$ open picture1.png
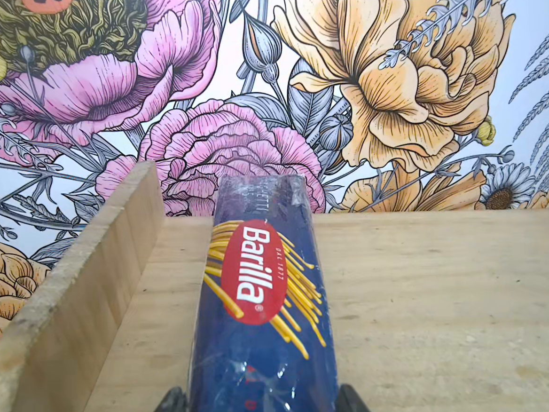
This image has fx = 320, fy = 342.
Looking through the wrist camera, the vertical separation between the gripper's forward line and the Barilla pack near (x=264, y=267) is 0.5 cm up.
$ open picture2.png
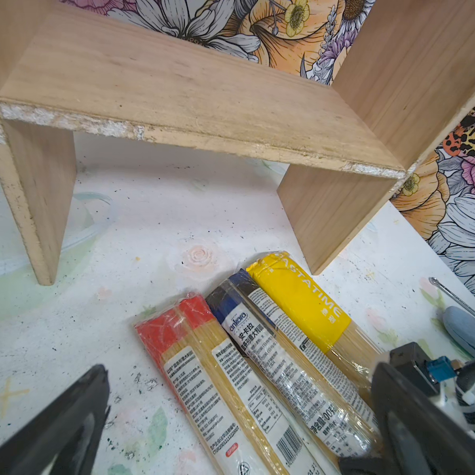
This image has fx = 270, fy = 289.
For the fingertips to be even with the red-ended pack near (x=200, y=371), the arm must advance 12.7 cm.
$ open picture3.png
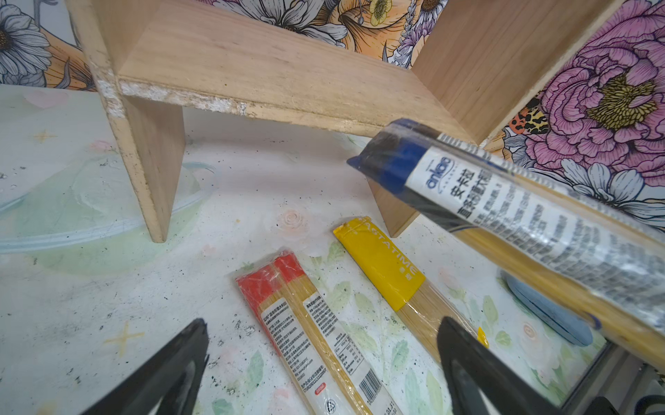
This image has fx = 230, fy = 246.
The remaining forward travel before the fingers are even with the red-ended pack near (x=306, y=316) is 13.7 cm.
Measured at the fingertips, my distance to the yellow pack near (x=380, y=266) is 30.1 cm.
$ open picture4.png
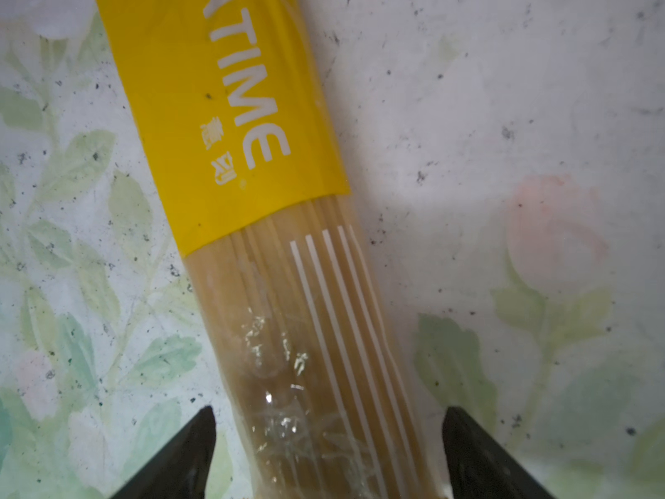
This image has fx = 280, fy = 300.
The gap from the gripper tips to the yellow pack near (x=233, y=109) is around 10.5 cm.
